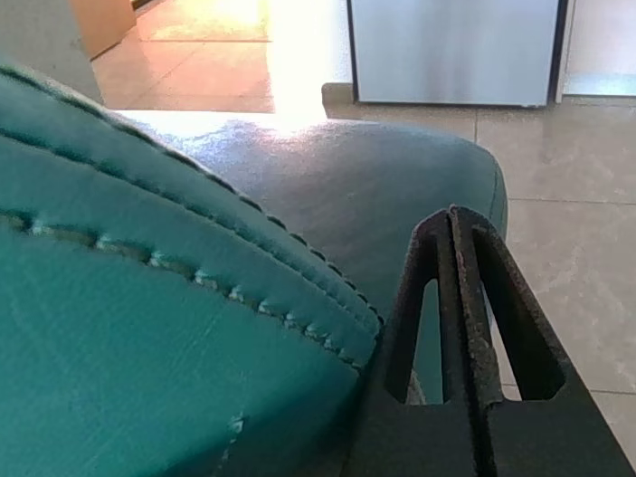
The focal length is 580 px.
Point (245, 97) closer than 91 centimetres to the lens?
no
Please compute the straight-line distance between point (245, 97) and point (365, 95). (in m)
0.467 metres
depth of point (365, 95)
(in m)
2.056 metres
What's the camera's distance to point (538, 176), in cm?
157.1 centimetres
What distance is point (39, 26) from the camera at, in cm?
64.6 centimetres
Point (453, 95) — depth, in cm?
192.9 centimetres
